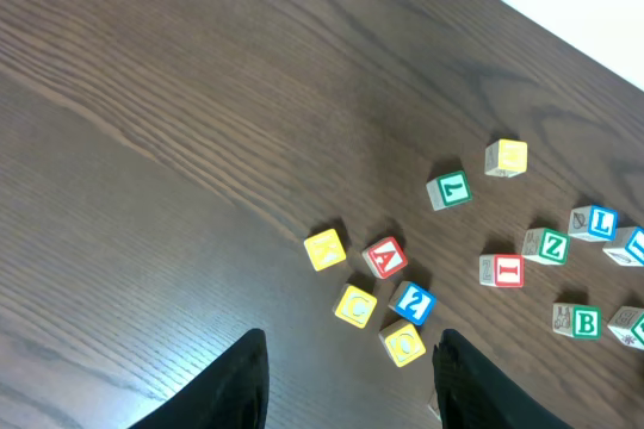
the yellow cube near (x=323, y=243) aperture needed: 31mm
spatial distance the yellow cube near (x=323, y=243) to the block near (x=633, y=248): 315mm
